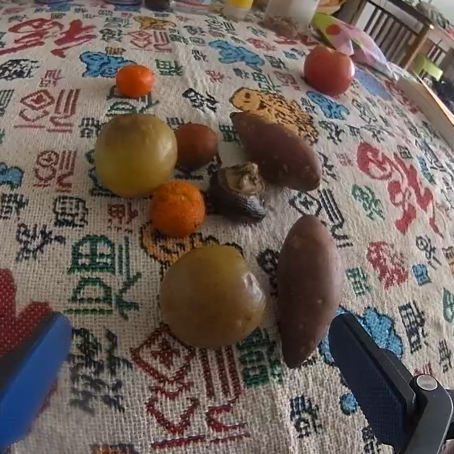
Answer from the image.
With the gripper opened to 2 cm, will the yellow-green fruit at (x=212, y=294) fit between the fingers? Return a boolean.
false
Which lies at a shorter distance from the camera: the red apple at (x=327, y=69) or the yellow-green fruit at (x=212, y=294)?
yellow-green fruit
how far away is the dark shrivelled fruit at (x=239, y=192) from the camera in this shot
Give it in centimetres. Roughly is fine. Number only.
19
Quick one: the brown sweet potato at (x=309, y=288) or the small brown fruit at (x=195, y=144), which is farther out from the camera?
small brown fruit
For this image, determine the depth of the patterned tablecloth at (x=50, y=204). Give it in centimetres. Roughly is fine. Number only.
18
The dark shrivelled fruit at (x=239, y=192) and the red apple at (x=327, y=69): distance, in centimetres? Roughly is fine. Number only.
26
